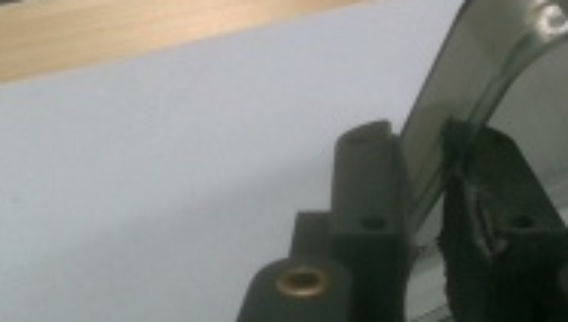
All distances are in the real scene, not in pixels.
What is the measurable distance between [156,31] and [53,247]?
166 millimetres

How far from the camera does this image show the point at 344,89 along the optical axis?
31.7cm

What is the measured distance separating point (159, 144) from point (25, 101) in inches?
2.60

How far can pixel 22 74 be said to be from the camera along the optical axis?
13.86 inches

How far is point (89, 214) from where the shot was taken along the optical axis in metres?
0.262

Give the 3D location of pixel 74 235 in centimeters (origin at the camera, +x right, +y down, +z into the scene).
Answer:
(-7.7, 2.7, 25.6)

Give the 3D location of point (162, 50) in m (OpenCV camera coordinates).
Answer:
(-0.059, -0.055, 0.334)

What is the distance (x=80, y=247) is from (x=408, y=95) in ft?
0.529

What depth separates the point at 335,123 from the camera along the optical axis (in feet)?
0.987

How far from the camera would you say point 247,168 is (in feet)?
0.920

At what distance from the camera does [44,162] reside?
0.922 ft

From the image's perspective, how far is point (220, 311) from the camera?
0.767 feet

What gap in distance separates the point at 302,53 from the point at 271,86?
0.031m

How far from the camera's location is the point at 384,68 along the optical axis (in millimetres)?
329

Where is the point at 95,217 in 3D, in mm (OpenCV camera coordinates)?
(-71, 21, 262)

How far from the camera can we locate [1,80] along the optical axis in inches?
13.68

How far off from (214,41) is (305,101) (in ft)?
0.210

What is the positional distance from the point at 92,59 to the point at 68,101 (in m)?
0.061
